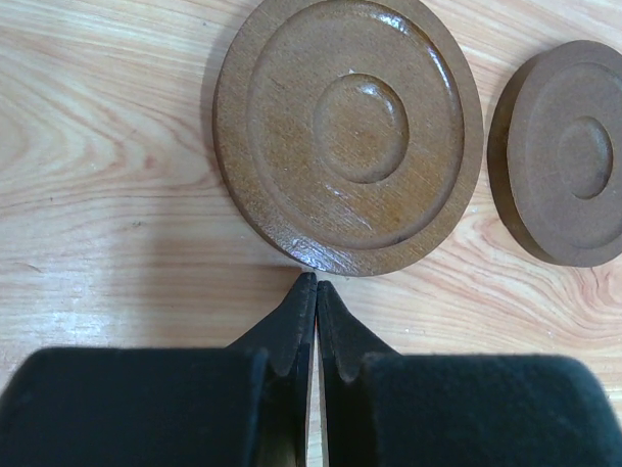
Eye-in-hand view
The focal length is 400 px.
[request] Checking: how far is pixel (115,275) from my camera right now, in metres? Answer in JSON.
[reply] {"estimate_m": 0.128}
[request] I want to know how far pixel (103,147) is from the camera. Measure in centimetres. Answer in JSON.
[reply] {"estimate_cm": 12.5}
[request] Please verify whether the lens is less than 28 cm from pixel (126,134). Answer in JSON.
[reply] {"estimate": true}
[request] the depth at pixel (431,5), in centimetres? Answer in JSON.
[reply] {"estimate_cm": 16.7}
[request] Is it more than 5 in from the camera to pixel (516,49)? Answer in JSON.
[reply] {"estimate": true}
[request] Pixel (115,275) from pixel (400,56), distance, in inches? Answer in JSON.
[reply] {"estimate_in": 5.1}
